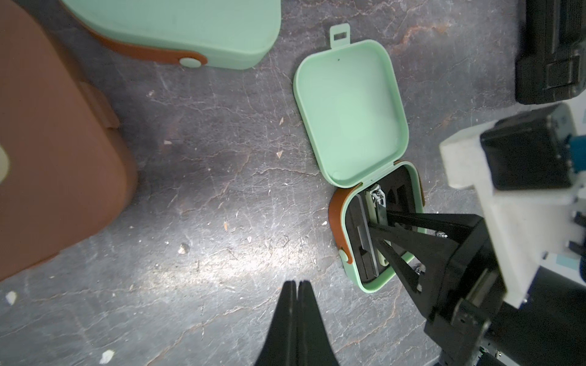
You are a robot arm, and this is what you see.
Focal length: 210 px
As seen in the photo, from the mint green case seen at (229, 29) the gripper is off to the right.
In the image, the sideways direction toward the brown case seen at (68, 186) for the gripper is left.
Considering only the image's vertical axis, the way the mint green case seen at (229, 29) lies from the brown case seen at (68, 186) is up.
